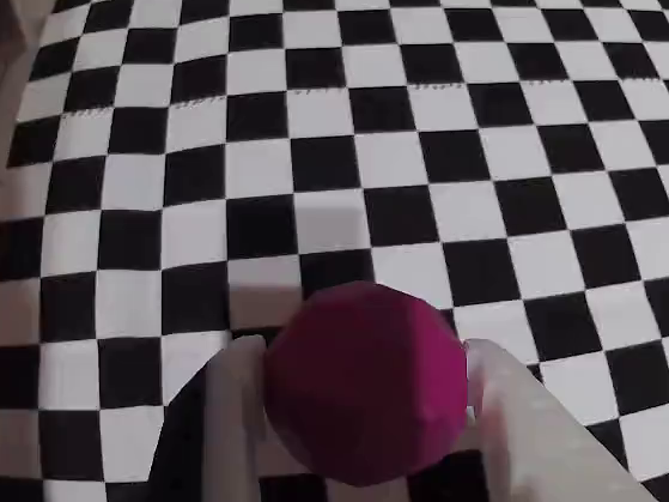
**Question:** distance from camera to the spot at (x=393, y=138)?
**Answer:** That's 8.1 inches.

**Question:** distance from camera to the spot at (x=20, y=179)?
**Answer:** That's 7.7 inches.

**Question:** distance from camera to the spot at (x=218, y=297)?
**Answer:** That's 7.1 inches.

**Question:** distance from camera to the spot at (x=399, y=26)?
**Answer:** That's 9.0 inches.

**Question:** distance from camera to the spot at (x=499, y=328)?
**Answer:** That's 6.9 inches.

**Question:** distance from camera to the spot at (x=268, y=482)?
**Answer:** That's 6.2 inches.

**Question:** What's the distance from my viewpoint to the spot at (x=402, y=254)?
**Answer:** Depth: 7.3 inches.

